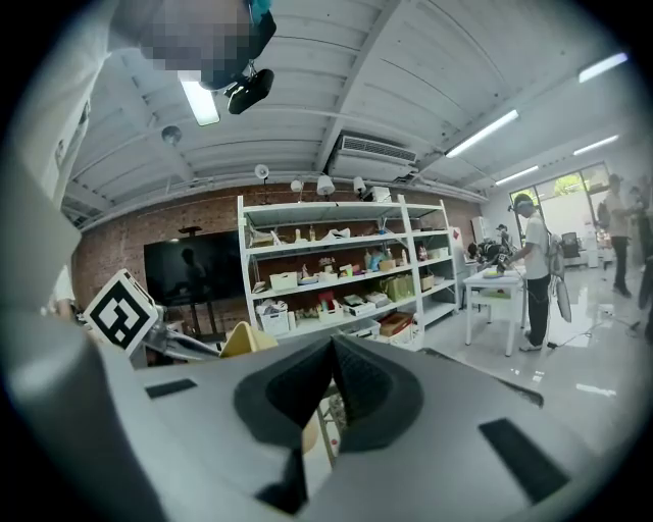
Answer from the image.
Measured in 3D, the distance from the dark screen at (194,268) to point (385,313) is 263cm.
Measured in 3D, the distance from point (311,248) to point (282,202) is 82cm.
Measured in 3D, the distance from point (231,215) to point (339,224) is 157cm.
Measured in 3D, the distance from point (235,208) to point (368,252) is 209cm.
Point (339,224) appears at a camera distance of 228cm.
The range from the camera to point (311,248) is 203cm.
